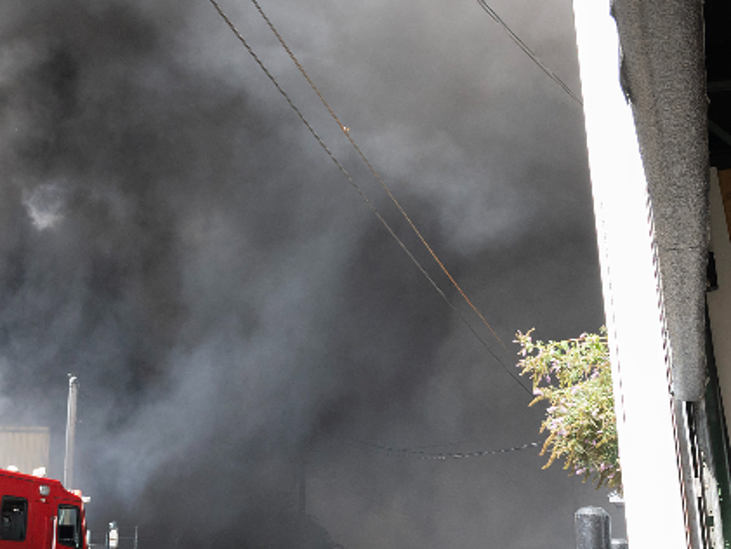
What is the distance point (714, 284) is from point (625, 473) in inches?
53.7

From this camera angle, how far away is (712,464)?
11.7 ft

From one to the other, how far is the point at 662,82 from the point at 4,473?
10862 mm

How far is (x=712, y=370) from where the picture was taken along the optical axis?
400 cm

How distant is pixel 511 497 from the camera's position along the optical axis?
173 ft

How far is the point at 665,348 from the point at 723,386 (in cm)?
123

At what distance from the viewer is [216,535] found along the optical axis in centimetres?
3911

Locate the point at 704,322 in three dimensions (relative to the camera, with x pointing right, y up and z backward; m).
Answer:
(1.06, -0.16, -2.88)

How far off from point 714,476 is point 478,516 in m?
51.7

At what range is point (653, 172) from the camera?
2303mm

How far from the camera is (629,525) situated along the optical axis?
2933mm

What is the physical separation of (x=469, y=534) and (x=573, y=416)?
1773 inches

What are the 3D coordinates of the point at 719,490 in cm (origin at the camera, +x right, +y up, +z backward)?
(149, -93, -385)

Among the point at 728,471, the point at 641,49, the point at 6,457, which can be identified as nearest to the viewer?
the point at 641,49

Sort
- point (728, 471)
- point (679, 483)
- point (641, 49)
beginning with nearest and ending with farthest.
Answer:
point (641, 49), point (679, 483), point (728, 471)

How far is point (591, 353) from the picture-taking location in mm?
10258

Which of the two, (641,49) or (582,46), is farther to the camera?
(582,46)

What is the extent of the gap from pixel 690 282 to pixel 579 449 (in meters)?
8.06

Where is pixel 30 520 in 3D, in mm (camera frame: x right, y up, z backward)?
(-4708, -3458, -11285)

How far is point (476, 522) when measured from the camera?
53.0 meters

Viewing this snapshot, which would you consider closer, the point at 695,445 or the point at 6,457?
the point at 695,445

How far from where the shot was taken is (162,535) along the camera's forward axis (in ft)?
122
